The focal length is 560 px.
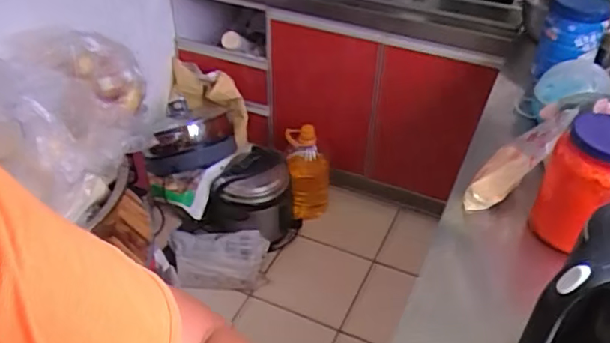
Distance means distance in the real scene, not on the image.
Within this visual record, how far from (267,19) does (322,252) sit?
73.5 cm

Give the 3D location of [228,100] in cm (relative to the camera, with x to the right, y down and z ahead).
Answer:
(-24.7, -23.0, 183.0)

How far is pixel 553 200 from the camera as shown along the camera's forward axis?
0.83 metres

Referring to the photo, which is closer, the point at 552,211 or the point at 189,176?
the point at 552,211

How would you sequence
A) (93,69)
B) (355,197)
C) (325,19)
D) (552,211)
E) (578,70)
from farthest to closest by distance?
(355,197) > (325,19) > (93,69) > (578,70) > (552,211)

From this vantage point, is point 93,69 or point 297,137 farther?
point 297,137

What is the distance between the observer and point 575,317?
2.084ft

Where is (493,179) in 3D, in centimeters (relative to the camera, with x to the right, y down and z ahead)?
(29.5, 1.2, 88.1)

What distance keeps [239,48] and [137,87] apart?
0.47 metres

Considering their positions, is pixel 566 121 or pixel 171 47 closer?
pixel 566 121

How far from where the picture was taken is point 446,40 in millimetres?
1458

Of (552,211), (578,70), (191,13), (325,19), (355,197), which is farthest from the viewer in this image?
(355,197)

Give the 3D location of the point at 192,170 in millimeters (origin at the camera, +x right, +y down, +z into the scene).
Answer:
(-339, -3, 1694)

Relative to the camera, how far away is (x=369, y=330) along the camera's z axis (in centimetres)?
168.3

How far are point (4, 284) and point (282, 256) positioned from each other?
157.5cm

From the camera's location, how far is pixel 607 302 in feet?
2.05

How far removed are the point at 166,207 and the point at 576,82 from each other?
42.47 inches

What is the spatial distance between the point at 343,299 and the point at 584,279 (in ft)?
4.06

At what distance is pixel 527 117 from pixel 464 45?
37.8cm

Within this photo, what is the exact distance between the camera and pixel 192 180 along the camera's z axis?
1.63 m

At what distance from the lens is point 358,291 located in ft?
5.71

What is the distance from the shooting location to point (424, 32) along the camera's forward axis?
4.688ft

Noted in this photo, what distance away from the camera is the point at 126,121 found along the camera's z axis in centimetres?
111.0
